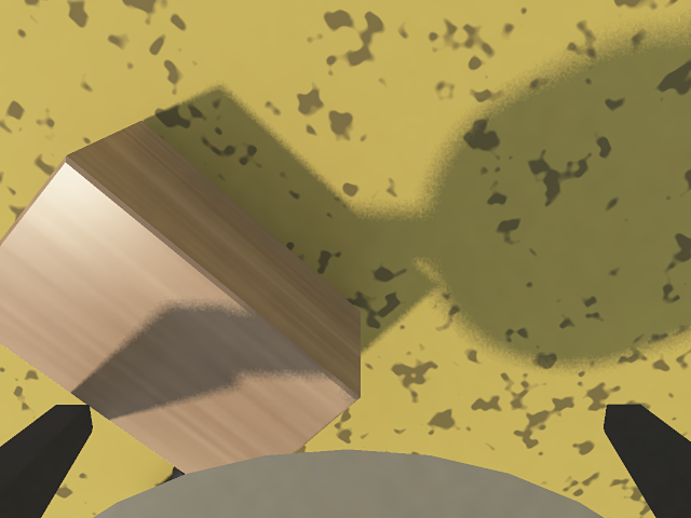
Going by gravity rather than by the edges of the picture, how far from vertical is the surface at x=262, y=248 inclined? 0°
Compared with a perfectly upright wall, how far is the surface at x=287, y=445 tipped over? 90°
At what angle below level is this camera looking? 68°
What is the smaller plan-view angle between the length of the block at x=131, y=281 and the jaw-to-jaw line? 44°
